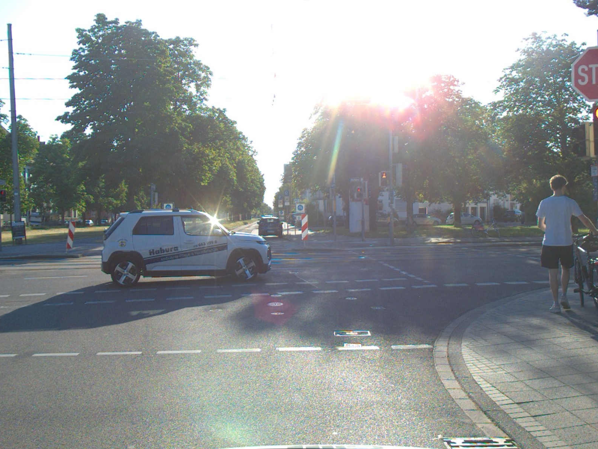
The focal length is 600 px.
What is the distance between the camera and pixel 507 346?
6911 millimetres

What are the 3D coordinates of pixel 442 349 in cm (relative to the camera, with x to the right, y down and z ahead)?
(167, 139, 702)

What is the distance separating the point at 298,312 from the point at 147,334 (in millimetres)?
2461

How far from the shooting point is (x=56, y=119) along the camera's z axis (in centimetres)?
3632

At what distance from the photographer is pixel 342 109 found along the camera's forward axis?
44.6 meters

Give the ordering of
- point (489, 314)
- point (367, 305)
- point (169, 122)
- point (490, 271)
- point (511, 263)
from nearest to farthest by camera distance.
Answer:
1. point (489, 314)
2. point (367, 305)
3. point (490, 271)
4. point (511, 263)
5. point (169, 122)

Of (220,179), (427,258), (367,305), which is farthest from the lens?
(220,179)

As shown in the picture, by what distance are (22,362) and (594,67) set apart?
972 cm

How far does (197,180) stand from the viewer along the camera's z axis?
180 feet

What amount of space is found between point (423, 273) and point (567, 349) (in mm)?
8146

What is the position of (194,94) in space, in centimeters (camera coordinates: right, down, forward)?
(-906, -1071, 5219)

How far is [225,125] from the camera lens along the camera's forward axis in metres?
49.3

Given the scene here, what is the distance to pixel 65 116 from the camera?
36.5m

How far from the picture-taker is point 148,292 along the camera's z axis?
39.4 ft

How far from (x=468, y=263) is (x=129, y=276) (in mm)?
8940

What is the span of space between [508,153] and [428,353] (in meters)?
31.5

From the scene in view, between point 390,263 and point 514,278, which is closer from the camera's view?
point 514,278

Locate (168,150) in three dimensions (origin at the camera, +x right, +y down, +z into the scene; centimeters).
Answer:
(-795, -431, 3676)

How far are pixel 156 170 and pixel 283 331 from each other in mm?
30187

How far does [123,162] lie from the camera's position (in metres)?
35.1

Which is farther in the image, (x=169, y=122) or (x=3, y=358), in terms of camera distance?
(x=169, y=122)

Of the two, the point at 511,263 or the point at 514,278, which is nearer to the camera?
the point at 514,278

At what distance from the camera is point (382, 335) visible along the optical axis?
312 inches
